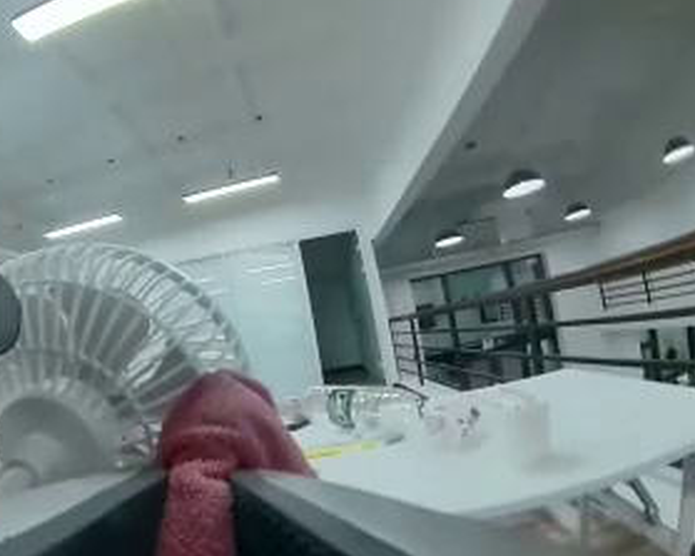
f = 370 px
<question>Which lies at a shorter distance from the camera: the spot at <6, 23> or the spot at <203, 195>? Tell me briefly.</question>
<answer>The spot at <6, 23>, it seems.</answer>
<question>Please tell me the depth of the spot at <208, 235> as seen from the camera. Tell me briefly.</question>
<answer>5.30 m, roughly.</answer>
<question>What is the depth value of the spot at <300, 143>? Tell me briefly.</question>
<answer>Around 5.35 m.</answer>
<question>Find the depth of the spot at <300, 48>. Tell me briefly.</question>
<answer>It's 3.63 m away.</answer>
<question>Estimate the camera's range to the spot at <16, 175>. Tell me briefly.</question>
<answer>3.77 m.</answer>
